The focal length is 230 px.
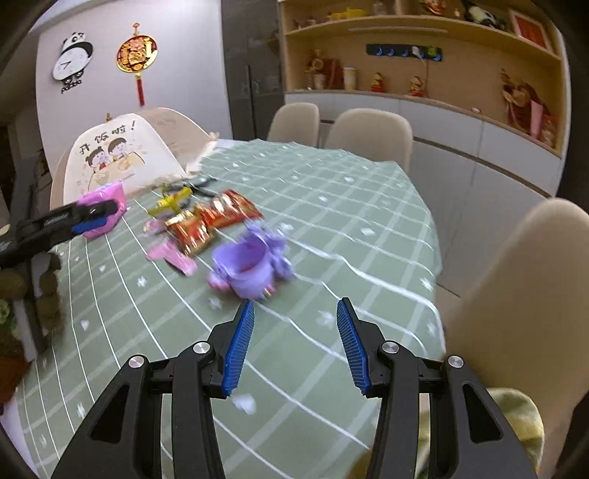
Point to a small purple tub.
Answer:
(246, 269)

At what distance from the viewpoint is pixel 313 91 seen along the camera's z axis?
118.0 cm

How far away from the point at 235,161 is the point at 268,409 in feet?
1.887

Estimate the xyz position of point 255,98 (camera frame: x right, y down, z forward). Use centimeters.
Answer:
(-32.4, -121.4, 155.8)

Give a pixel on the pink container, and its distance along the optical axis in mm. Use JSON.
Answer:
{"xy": [117, 193], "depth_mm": 350}

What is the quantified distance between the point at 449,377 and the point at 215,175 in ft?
1.778

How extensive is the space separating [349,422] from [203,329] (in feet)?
0.476

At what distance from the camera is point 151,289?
22.3cm

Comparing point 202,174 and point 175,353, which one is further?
point 202,174

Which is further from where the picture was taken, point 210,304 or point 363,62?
point 363,62

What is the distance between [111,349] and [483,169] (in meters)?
1.230

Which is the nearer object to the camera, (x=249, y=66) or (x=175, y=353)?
(x=175, y=353)

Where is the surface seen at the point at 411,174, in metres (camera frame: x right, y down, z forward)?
(0.584, -0.367, 0.995)

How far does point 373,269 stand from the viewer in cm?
23.6

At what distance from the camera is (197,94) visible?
1.613m

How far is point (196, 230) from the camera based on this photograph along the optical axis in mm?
271

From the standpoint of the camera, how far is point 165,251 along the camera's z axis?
274 millimetres

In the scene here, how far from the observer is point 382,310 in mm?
193

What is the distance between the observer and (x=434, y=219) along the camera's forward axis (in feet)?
3.298

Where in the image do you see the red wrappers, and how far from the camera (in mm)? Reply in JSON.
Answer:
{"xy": [221, 213], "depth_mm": 298}
